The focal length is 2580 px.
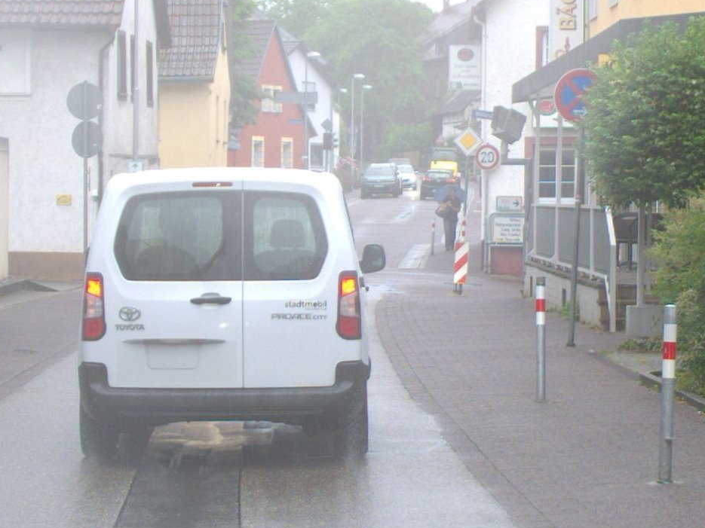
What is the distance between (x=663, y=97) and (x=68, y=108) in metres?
27.0

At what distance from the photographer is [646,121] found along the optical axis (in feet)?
84.3

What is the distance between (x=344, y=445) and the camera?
15421mm

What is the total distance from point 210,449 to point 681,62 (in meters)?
11.6

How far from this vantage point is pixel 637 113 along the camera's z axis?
85.2ft

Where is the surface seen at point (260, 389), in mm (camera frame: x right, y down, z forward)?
(-536, 727, 15059)

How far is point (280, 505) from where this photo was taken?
46.3ft

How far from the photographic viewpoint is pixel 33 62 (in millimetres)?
51156

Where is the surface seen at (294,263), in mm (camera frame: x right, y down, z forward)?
(-338, -5, 15054)

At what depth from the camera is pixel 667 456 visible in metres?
15.8

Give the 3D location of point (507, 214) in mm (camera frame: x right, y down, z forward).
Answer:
(3507, -1114, 58748)

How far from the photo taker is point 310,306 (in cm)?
1504

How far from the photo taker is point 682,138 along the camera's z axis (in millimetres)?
25372

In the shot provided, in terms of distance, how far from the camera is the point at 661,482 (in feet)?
47.4
